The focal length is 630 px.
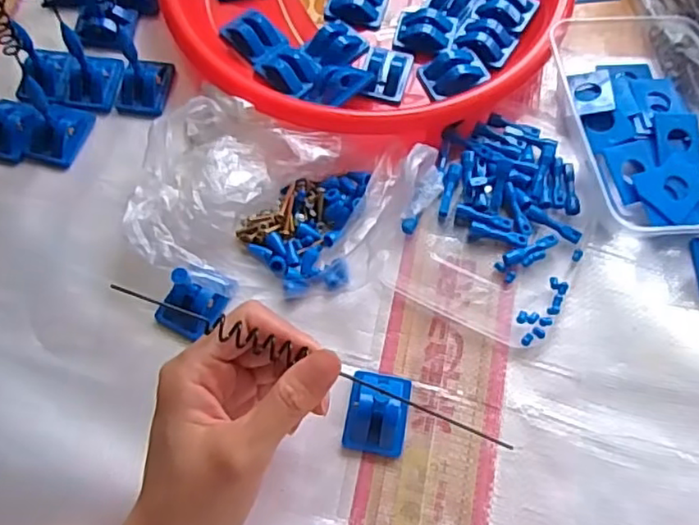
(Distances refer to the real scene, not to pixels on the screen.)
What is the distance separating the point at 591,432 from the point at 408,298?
0.130m

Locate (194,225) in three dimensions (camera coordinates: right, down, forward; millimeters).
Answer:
(-93, -22, 382)

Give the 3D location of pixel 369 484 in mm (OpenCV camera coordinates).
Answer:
(11, 123, 350)

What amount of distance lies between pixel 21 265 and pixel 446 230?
10.72 inches

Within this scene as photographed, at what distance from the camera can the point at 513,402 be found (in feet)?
1.209

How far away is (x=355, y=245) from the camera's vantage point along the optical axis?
1.328 feet

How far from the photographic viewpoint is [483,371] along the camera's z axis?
1.234 ft

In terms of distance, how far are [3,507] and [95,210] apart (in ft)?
0.602

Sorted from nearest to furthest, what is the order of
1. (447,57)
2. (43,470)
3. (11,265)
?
(43,470), (11,265), (447,57)

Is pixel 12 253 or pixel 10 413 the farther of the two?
pixel 12 253

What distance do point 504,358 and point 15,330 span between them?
0.966 ft

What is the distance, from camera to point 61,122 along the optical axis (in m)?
0.429

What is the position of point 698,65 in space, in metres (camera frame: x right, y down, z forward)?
(0.243, -0.137, 0.440)

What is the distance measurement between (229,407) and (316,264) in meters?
0.123

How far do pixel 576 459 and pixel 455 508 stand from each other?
0.074 metres

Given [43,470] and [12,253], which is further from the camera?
[12,253]

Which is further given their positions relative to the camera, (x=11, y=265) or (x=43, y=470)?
(x=11, y=265)

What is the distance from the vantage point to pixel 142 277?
404mm

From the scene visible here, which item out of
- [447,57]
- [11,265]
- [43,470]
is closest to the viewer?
[43,470]

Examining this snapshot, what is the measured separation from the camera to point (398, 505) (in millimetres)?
344

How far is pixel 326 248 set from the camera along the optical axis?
1.328ft

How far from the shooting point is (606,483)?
0.350 meters

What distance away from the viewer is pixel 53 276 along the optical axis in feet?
1.291
